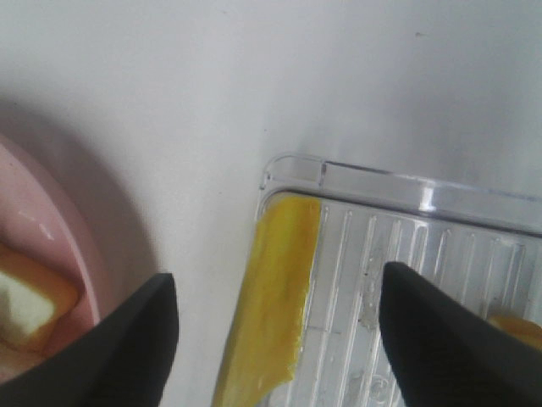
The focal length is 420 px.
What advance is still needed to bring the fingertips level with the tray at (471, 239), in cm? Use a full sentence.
To be level with the tray at (471, 239), the gripper must still advance 6.9 cm.
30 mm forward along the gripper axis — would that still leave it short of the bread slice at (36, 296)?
Yes
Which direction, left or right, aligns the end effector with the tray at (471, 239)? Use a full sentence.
To bring the tool in line with the tray at (471, 239), nudge it right.
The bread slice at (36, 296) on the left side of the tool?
Yes
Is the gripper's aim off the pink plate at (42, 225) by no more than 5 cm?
No
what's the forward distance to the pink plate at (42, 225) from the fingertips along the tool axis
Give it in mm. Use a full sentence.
The along-axis distance from the fingertips to the pink plate at (42, 225) works out to 74 mm.
